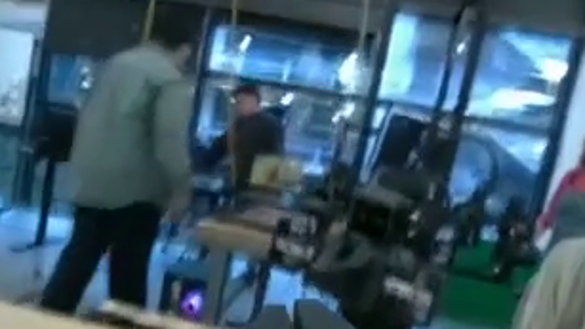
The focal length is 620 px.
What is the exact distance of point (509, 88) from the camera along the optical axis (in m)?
4.400

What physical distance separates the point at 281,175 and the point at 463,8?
227.8 cm

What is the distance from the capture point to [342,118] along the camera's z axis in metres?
4.378

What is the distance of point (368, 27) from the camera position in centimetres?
445.3

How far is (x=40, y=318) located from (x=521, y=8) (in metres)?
4.521

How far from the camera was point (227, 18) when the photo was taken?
445.5cm

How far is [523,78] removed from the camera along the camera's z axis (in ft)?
14.439

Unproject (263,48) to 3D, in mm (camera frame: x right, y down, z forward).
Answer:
(-215, -810, 4438)

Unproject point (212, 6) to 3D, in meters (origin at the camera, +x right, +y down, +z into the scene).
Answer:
(-0.580, -1.113, 4.453)

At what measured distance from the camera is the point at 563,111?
4355mm

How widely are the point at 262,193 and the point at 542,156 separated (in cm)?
238.5

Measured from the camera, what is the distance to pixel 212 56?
4.444m

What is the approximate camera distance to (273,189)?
2.837 m

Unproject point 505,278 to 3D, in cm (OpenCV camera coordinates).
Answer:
(70.6, 38.6, 210.7)

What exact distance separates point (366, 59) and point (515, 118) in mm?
1080

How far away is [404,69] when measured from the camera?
14.476 ft

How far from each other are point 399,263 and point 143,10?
4161 millimetres

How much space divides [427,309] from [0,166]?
4.364m
